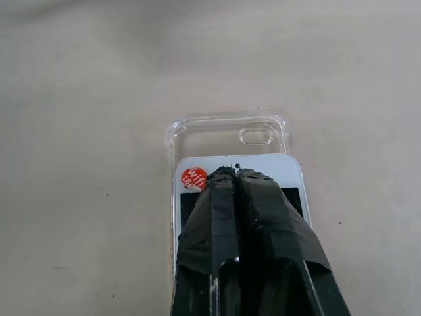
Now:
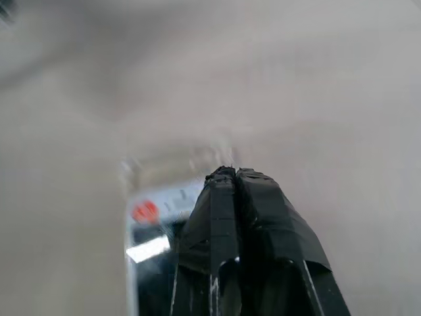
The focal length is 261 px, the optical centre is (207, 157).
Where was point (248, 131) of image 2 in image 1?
[308, 122]
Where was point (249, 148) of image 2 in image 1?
[309, 140]
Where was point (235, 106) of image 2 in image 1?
[297, 94]
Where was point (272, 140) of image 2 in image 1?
[332, 136]
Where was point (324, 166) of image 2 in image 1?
[383, 171]
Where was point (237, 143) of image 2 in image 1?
[296, 132]
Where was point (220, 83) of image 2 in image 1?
[282, 67]
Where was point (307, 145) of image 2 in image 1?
[367, 147]
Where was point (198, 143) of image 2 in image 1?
[257, 126]
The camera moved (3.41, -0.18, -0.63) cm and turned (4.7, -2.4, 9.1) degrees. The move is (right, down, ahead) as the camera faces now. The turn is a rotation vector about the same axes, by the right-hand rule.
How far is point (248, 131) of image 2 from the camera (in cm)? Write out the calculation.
Same point in image 1: (308, 122)
Lens distortion: small
Corrected for the turn = (308, 122) rotated by (-4.7, 2.4, -9.1) degrees = (314, 127)
Disparity in x = 314 - 248 = 66 px
Pixels from centre = 314 - 207 = 107 px
Depth = (focal length * move right - pixels from centre * move ahead) / disparity = (261 * 3.41 - 107 * (-0.63)) / 66 = (890.01 - (-67.41)) / 66 = 957.42 / 66 = 14.5 cm
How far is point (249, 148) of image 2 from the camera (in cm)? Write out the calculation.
Same point in image 1: (309, 140)
Lens distortion: small
Corrected for the turn = (309, 140) rotated by (-4.7, 2.4, -9.1) degrees = (319, 144)
Disparity in x = 319 - 249 = 70 px
Pixels from centre = 319 - 207 = 112 px
Depth = (focal length * move right - pixels from centre * move ahead) / disparity = (261 * 3.41 - 112 * (-0.63)) / 70 = (890.01 - (-70.56)) / 70 = 960.57 / 70 = 13.7 cm
